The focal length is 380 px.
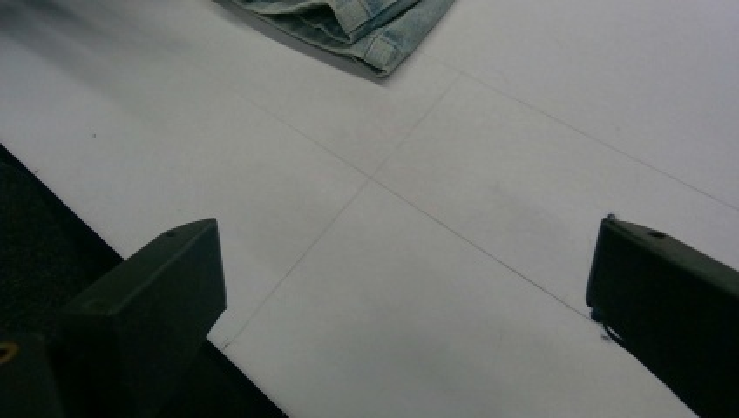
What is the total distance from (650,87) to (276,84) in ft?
0.731

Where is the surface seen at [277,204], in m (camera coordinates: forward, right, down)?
(0.196, -0.046, -0.003)

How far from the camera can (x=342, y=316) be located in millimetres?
170

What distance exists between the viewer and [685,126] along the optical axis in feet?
0.682

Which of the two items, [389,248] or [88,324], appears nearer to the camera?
[88,324]

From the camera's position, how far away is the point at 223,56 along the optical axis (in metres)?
0.244

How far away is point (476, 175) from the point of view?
7.84 inches

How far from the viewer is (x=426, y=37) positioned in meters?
0.244

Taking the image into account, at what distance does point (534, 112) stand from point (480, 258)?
9.6 cm

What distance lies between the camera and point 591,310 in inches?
6.52

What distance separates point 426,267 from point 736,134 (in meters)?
0.187

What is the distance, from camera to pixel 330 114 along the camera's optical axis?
22.0 cm

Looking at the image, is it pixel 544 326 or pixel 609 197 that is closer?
pixel 544 326

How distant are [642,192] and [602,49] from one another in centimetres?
10.1

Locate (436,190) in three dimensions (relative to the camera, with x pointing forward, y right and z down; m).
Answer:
(0.196, 0.035, -0.010)

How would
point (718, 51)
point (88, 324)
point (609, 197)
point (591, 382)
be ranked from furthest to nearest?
point (718, 51) → point (609, 197) → point (591, 382) → point (88, 324)

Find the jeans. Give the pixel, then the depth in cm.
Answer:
[356, 26], 21.7 cm

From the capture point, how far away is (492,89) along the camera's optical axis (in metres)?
0.224
